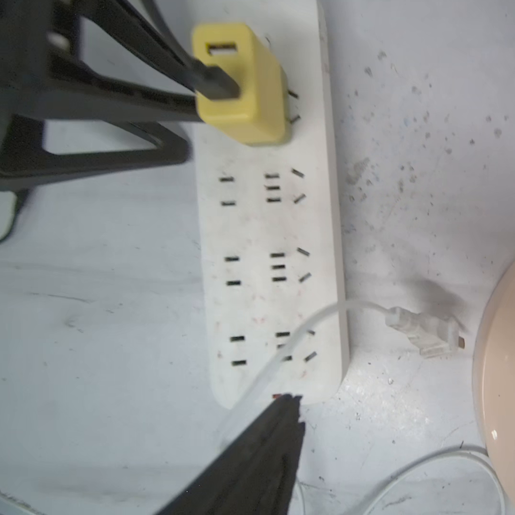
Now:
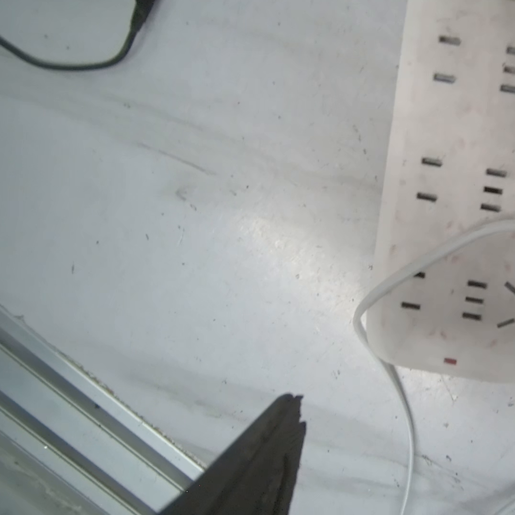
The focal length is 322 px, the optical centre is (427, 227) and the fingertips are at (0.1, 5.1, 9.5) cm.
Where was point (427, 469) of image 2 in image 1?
[306, 493]
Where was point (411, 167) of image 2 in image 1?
[218, 265]
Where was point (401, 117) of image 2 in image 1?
[205, 234]
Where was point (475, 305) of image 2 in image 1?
[285, 349]
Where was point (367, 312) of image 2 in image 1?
[209, 376]
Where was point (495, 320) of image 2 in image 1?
[302, 356]
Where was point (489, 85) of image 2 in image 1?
[258, 200]
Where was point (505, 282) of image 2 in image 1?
[301, 327]
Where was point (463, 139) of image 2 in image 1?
[249, 239]
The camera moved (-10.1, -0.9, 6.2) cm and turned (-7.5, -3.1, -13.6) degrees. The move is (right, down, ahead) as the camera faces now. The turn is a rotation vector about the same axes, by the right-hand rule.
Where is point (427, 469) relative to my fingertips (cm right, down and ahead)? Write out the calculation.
In image 1: (306, 493)
Lens distortion: small
With the camera's turn undone = (306, 493) rotated by (7.5, 3.1, 13.6) degrees = (287, 395)
Parallax in x = 287 - 427 = -140 px
Pixels from centre = 287 - 427 = -140 px
Depth = (focal length * move right - pixels from centre * move ahead) / parallax = (322 * (-10.1) - (-140) * 6.2) / (-140) = (-3252.2 - (-868)) / (-140) = -2384.2 / (-140) = 17.0 cm
Right of the camera ≈ 0.0 cm
Down from the camera ≈ 11.9 cm
Offset = (right, down, depth) - fingertips = (0.0, 11.9, 17.0) - (0.1, 5.1, 9.5) = (-0.1, 6.8, 7.5) cm
Between the fingers? no
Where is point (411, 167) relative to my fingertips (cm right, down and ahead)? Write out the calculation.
In image 1: (218, 265)
Lens distortion: small
With the camera's turn undone = (218, 265) rotated by (7.5, 3.1, 13.6) degrees = (243, 176)
Parallax in x = 243 - 411 = -168 px
Pixels from centre = 243 - 427 = -184 px
Depth = (focal length * move right - pixels from centre * move ahead) / parallax = (322 * (-10.1) - (-184) * 6.2) / (-168) = (-3252.2 - (-1140.8)) / (-168) = -2111.4 / (-168) = 12.6 cm
Right of the camera ≈ -0.6 cm
Down from the camera ≈ -2.2 cm
Offset = (right, down, depth) - fingertips = (-0.6, -2.2, 12.6) - (0.1, 5.1, 9.5) = (-0.7, -7.3, 3.1) cm
Between the fingers? no
